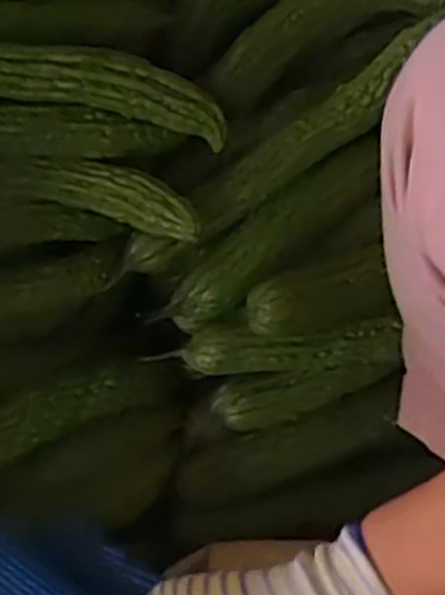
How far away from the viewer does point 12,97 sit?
57.3cm

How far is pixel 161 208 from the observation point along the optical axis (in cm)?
59.1

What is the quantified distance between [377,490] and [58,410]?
0.821 ft

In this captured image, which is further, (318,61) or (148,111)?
(318,61)

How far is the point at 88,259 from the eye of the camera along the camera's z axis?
645 millimetres

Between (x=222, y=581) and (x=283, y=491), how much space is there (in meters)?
0.283

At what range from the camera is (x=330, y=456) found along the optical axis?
2.079ft

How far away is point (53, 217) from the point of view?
2.064 ft

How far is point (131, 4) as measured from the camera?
636 millimetres

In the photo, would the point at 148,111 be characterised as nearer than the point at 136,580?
No

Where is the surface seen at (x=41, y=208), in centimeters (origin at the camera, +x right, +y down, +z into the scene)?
(-13.7, -6.6, 62.3)

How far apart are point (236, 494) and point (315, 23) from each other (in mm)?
353

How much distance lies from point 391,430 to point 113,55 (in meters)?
0.336

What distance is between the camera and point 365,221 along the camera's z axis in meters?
0.614

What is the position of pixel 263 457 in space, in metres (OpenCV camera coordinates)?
(0.029, 0.120, 0.628)

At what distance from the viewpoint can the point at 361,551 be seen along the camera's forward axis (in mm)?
350

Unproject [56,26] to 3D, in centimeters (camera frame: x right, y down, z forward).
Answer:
(-12.4, -19.9, 61.9)

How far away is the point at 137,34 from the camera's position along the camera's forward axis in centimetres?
65.1

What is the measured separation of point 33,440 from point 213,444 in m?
0.135

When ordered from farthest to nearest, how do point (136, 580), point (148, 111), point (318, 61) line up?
point (318, 61) > point (148, 111) > point (136, 580)

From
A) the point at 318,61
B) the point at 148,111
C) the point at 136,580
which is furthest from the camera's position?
the point at 318,61

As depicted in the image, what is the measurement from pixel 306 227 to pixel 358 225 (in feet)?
0.120
